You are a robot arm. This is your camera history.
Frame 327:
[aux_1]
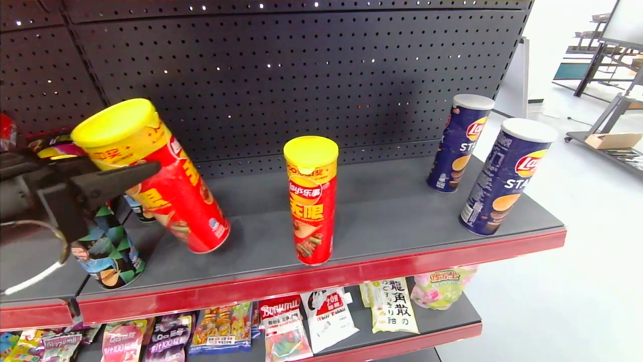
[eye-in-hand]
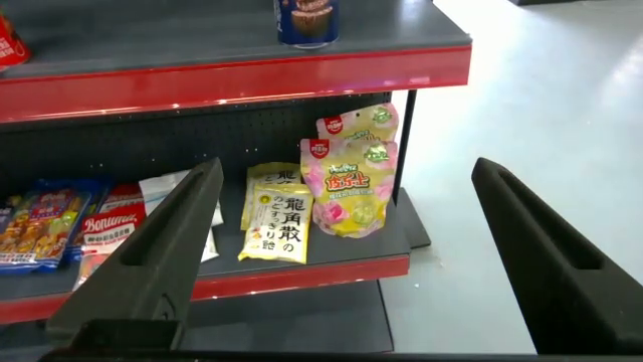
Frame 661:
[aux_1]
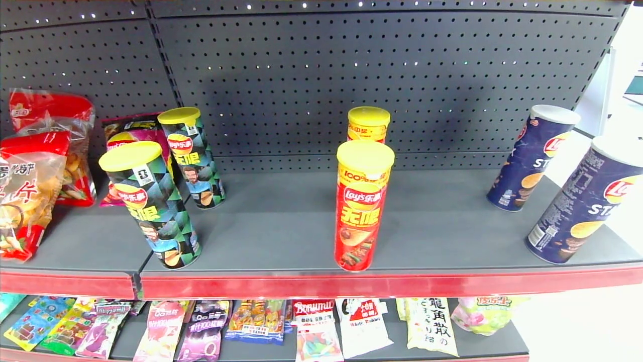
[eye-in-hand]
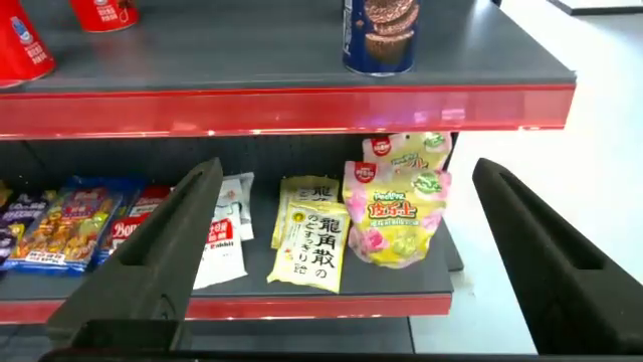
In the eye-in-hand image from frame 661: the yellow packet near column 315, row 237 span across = 117 millimeters
